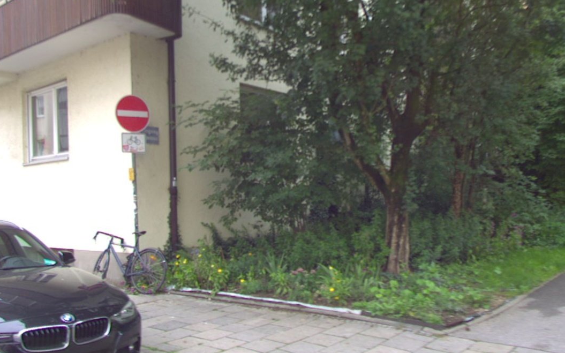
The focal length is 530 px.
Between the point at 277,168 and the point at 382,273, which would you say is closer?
the point at 382,273

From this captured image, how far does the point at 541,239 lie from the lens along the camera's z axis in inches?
451

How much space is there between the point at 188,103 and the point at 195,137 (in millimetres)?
621

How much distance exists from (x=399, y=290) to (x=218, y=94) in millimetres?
5331

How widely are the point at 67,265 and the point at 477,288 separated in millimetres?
4914

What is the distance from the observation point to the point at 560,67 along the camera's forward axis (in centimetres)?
993

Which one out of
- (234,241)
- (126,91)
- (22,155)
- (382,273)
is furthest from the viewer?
(22,155)

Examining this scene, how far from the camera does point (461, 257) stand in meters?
8.79

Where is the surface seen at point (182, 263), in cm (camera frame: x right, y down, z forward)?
(-163, 137, 857)

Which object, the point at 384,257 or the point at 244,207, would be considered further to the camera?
the point at 244,207

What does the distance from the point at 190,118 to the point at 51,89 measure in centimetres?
327

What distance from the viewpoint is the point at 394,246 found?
798 centimetres

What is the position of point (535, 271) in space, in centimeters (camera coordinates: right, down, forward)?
(412, 150, 881)

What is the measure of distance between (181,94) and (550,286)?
22.0 feet

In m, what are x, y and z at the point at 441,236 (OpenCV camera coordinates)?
(2.69, 0.99, 9.16)

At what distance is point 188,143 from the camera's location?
9.79 m

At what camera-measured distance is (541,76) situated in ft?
32.0

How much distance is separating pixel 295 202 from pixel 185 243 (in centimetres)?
252

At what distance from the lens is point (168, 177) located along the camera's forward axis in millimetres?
9331

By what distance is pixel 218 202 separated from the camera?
10.1 m

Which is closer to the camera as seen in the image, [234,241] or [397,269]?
[397,269]

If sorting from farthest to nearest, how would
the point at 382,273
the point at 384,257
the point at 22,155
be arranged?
the point at 22,155 → the point at 384,257 → the point at 382,273

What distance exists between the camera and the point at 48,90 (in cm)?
1083
